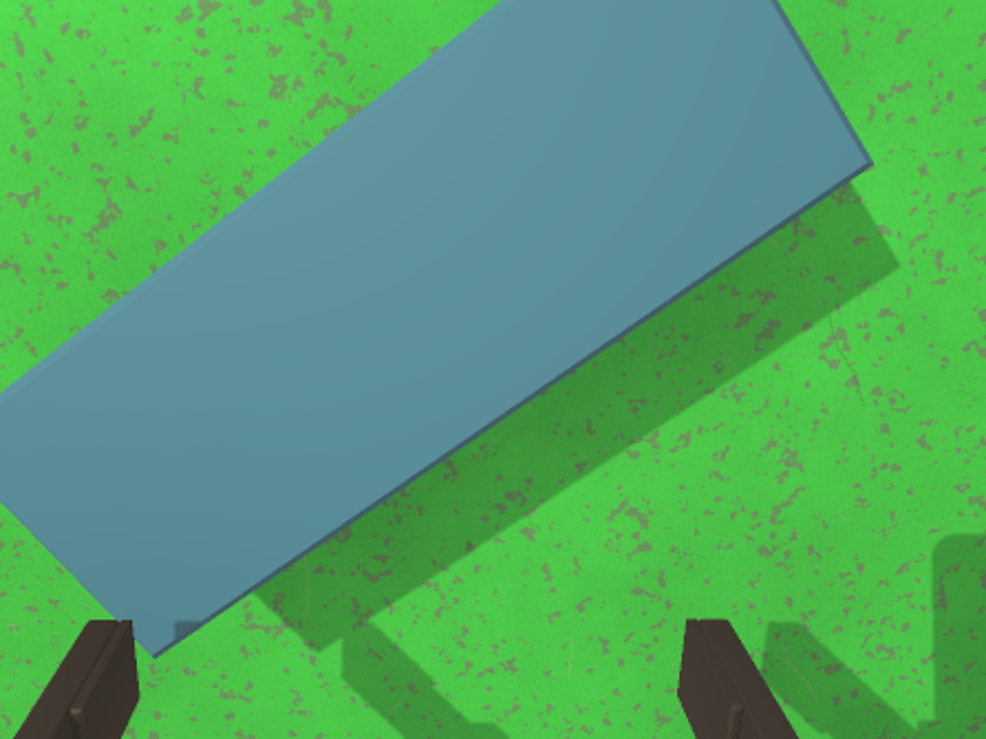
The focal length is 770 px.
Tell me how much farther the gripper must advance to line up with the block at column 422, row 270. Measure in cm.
1.2cm
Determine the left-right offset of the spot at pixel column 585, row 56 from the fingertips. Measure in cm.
2.4cm right
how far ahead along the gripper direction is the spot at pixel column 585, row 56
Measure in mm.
12mm
